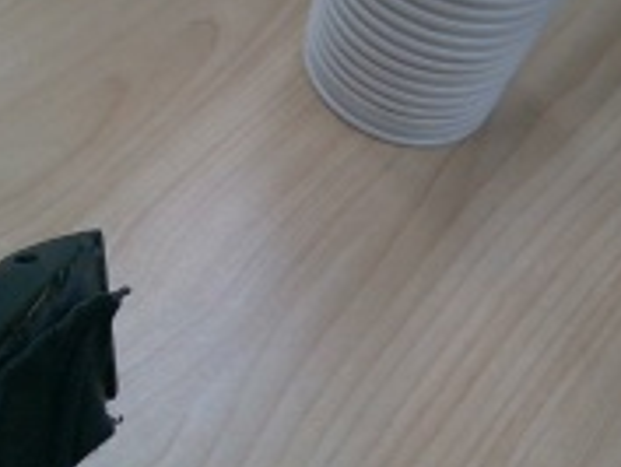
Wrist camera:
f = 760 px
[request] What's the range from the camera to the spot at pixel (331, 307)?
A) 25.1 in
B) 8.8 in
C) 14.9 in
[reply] B
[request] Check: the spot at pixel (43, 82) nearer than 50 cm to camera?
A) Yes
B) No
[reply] A
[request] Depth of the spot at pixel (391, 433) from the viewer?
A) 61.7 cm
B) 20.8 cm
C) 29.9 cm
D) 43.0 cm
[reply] B
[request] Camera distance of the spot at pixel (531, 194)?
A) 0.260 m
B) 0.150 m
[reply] A
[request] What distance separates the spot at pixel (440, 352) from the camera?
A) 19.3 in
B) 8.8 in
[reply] B
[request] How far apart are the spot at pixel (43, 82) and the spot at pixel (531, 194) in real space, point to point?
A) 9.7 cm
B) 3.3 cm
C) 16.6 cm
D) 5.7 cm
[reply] C
